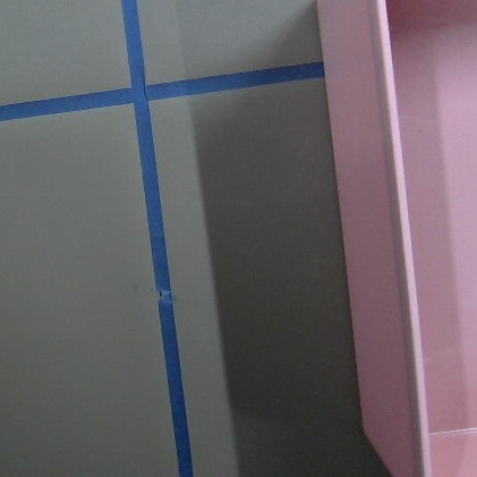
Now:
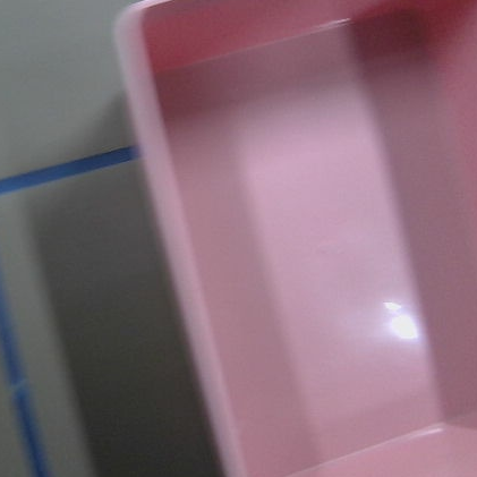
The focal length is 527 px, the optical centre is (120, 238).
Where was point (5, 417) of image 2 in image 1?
[142, 324]
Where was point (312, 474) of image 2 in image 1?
[450, 435]
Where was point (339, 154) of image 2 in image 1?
out of view
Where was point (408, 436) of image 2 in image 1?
out of view
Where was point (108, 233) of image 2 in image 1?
[276, 153]
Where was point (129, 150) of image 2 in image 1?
[314, 66]
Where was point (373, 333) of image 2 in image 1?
out of view
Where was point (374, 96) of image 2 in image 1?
out of view
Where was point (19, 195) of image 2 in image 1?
[190, 100]
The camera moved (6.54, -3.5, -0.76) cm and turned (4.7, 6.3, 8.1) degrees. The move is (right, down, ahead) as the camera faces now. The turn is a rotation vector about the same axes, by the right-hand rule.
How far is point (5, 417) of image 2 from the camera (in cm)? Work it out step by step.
Match in image 1: (142, 324)
Lens distortion: small
Without the rotation = (142, 324) rotated by (-4.7, -6.3, -8.1) degrees = (99, 369)
Shift in x = 99 - 5 = 94 px
Pixels from centre = 99 - 120 = -21 px
Depth = (focal length · move right - pixels from centre · move ahead) / shift = (527 · 6.54 - (-21) · (-0.76)) / 94 = (3446.58 - 15.96) / 94 = 3430.62 / 94 = 36.5 cm
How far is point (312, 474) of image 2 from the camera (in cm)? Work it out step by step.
Match in image 1: (450, 435)
Lens distortion: small
Without the rotation = (450, 435) rotated by (-4.7, -6.3, -8.1) degrees = (409, 428)
Shift in x = 409 - 312 = 97 px
Pixels from centre = 409 - 120 = 289 px
Depth = (focal length · move right - pixels from centre · move ahead) / shift = (527 · 6.54 - 289 · (-0.76)) / 97 = (3446.58 - (-219.64)) / 97 = 3666.22 / 97 = 37.8 cm
